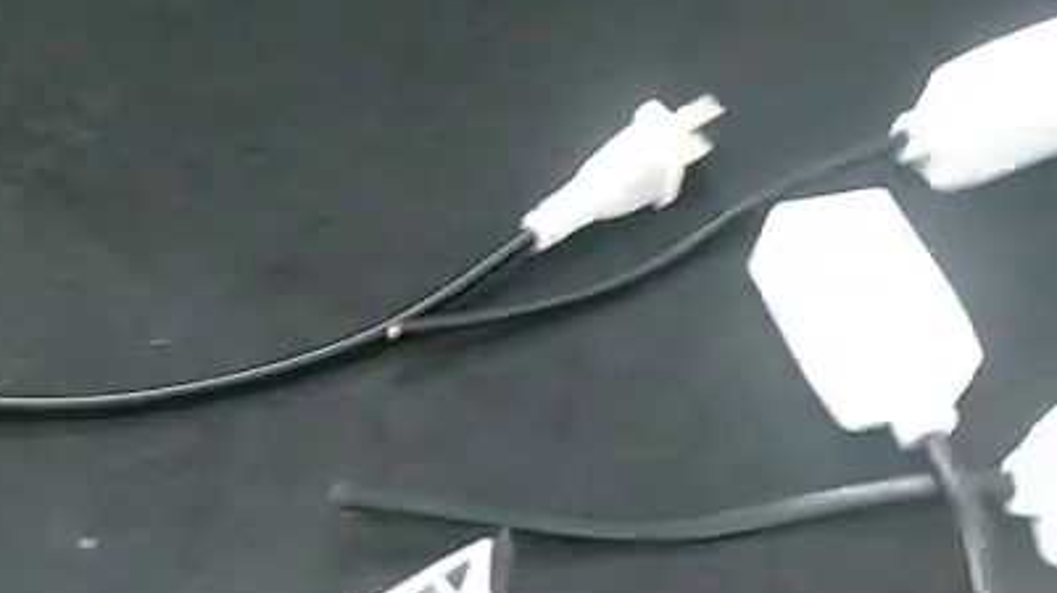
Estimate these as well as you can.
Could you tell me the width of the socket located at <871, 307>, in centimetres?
That'd be about 3.3 cm.
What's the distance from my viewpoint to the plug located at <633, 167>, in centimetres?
Close to 24.4 cm.
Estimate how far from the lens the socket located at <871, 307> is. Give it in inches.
Depth: 9.2 in.
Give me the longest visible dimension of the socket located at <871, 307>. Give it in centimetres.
5.5 cm end to end.
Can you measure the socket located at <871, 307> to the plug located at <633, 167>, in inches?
I'd say 2.2 in.
